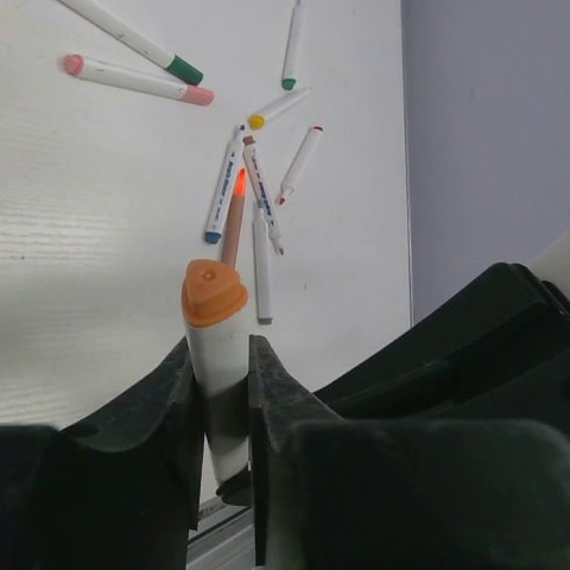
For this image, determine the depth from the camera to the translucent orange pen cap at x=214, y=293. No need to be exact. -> 3 in
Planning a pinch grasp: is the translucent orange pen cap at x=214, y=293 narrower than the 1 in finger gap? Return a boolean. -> True
